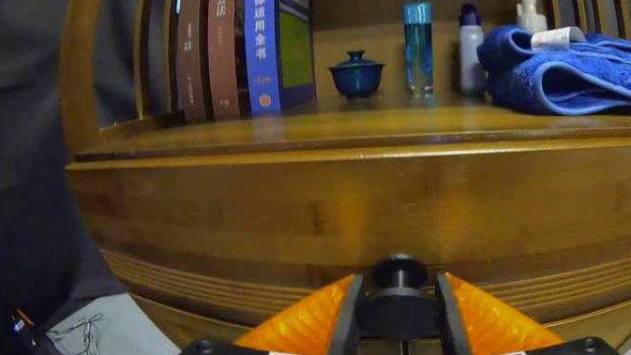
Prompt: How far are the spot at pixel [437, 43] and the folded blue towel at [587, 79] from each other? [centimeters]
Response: The folded blue towel at [587, 79] lies at a distance from the spot at pixel [437, 43] of about 32.3 cm.

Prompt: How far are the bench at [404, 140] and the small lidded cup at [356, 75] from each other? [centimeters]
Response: The small lidded cup at [356, 75] lies at a distance from the bench at [404, 140] of about 24.3 cm.

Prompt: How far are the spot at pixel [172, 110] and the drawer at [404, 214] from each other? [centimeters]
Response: The drawer at [404, 214] lies at a distance from the spot at pixel [172, 110] of about 31.7 cm.

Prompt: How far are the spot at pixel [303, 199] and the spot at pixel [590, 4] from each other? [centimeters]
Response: The spot at pixel [590, 4] lies at a distance from the spot at pixel [303, 199] of about 43.5 cm.

